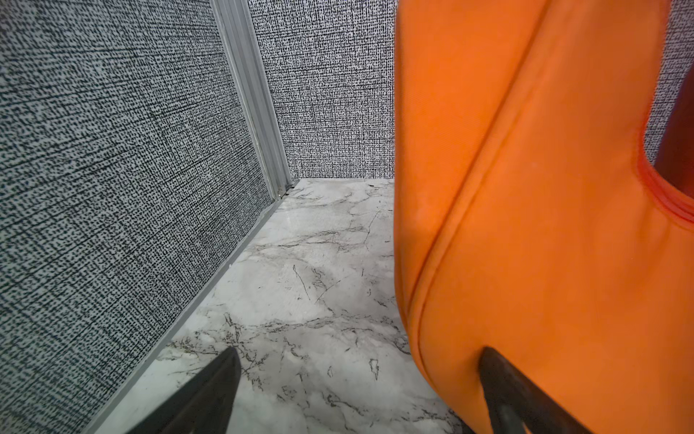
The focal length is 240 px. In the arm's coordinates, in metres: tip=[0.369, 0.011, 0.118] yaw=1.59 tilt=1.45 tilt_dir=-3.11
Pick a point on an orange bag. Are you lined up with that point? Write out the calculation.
Orange bag: at (579, 255)
Spot straight below the gripper: below the image
Gap right in the image ≈ 0.093 m
Gap up in the image ≈ 0.023 m
Image right, in the arm's axes = (cos(yaw), sin(yaw)) = (cos(1.59), sin(1.59)) = (-0.019, 1.000)
Image up, in the arm's axes = (-sin(yaw), cos(yaw)) = (-1.000, -0.019)
Move = gap right * image right + gap up * image up = 0.093 * (-0.019, 1.000) + 0.023 * (-1.000, -0.019) = (-0.025, 0.093) m
Goal = tip + move = (0.369, 0.011) + (-0.025, 0.093) = (0.344, 0.104) m
Length of the move = sqrt((-0.025)^2 + 0.093^2) = 0.096 m
Lined up (within 0.02 m)? 0.096 >= 0.02, so no
